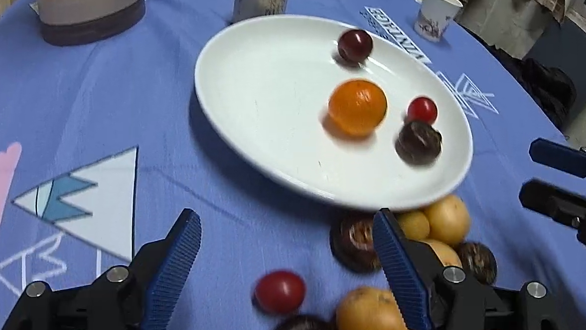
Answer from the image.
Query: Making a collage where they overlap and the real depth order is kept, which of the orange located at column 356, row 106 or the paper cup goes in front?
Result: the orange
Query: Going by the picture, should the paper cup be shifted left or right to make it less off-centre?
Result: left
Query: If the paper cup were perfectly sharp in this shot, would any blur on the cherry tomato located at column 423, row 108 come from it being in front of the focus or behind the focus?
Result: in front of the focus
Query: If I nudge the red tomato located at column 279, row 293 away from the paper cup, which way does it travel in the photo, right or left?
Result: left
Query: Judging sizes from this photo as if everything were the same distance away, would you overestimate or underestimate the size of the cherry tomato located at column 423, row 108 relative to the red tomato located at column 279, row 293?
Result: underestimate
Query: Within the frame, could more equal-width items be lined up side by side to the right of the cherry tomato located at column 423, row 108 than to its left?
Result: no
